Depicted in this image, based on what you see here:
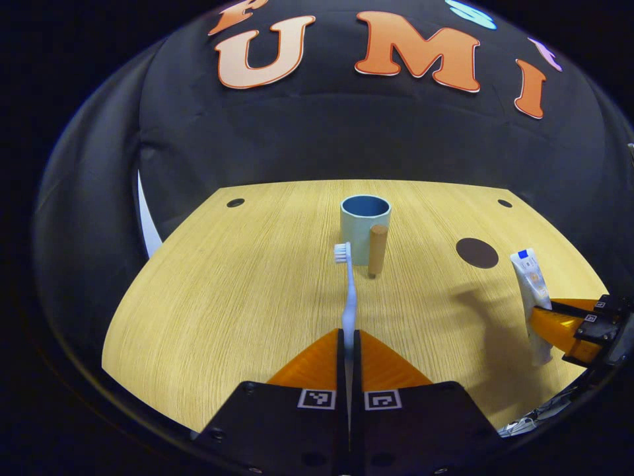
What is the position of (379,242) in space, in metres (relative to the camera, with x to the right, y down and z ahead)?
(0.084, 0.006, 0.275)

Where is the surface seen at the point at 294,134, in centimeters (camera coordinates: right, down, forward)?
(-7.9, -35.0, 56.2)

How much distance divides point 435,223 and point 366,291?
0.279 metres

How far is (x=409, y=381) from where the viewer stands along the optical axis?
71 millimetres

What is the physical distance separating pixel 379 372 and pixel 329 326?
190 mm

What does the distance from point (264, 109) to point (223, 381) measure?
2.315 ft

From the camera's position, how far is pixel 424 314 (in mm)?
255

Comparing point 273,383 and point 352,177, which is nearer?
point 273,383

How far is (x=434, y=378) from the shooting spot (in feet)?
0.559

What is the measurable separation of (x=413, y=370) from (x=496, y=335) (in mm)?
251

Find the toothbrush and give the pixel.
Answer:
(349, 291)

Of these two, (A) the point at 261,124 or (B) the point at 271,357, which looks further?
(A) the point at 261,124

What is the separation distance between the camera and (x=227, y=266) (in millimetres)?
383

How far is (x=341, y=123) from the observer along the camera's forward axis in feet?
1.712

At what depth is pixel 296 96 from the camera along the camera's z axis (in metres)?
0.466

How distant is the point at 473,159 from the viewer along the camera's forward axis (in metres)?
0.529

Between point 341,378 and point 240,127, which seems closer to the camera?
point 341,378

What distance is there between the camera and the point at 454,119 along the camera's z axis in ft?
1.450
